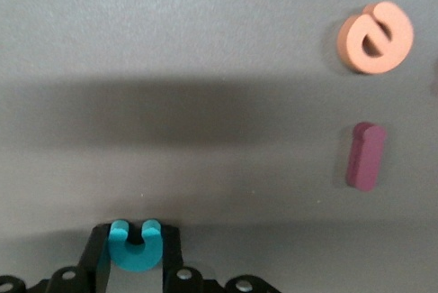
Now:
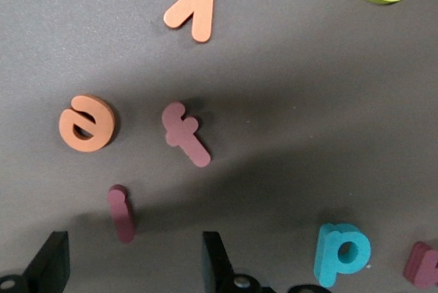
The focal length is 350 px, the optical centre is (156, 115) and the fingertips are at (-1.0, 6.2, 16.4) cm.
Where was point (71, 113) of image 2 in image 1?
[369, 20]
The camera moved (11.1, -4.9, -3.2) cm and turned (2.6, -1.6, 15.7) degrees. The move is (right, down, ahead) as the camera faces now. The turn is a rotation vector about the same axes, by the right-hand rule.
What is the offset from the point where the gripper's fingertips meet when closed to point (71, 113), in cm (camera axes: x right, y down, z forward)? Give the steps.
In image 1: (369, 20)
Lens distortion: small
With the camera's turn undone = (369, 20) rotated by (-2.6, 1.6, -15.7) degrees = (347, -20)
Disparity in x = 347 - 71 = 276 px
Pixels from centre = 347 - 156 = 191 px
Depth = (focal length * move right - pixels from centre * move ahead) / disparity = (350 * 11.1 - 191 * (-3.2)) / 276 = (3885 - (-611.2)) / 276 = 4496.2 / 276 = 16.3 cm
Right of the camera = (x - centre x) * depth / focal length = (71 - 156) * 16.3 / 350 = -4.0 cm
Down from the camera = (y - centre y) * depth / focal length = (113 - 115) * 16.3 / 350 = -0.1 cm
Offset = (right, down, depth) - fingertips = (-4.0, -0.1, 16.3) - (-1.0, 6.2, 16.4) = (-3.0, -6.3, -0.1) cm
Between the fingers? no
